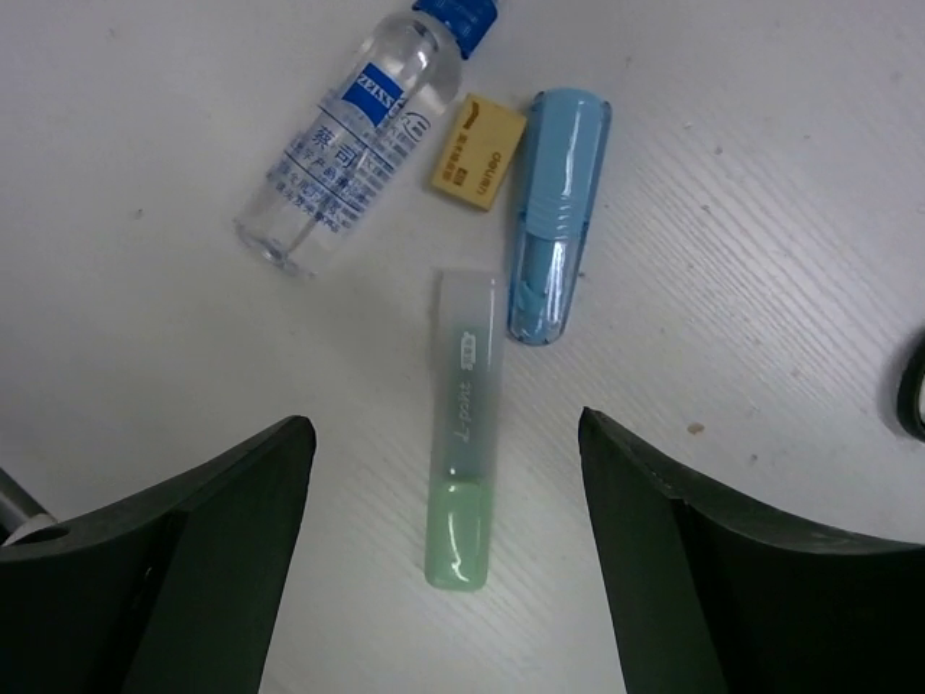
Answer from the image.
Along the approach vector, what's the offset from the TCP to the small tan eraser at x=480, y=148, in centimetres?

9.0 centimetres

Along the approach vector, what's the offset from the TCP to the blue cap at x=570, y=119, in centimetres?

9.3 centimetres

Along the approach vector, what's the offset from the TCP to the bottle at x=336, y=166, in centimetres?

7.4 centimetres

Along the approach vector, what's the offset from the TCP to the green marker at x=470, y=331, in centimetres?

5.1 centimetres

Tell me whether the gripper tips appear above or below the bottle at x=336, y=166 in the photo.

below

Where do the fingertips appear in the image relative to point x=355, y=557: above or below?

above

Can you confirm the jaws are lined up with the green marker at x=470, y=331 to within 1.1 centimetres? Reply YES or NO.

NO

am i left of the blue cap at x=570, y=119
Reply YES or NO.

YES

